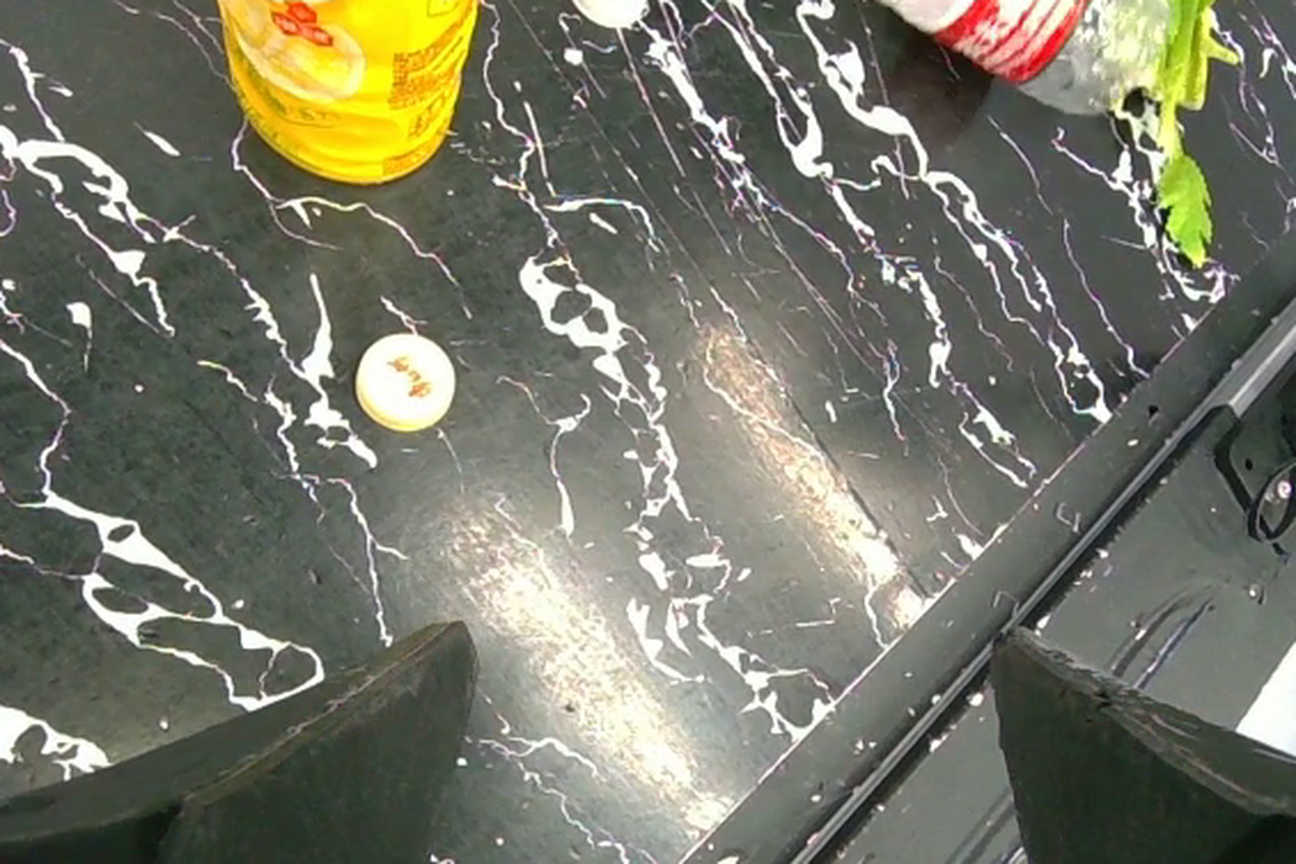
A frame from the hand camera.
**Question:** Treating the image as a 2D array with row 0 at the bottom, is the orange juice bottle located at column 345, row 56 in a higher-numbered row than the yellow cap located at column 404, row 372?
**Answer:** Yes.

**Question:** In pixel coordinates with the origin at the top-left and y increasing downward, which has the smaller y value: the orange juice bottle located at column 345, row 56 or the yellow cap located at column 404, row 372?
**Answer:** The orange juice bottle.

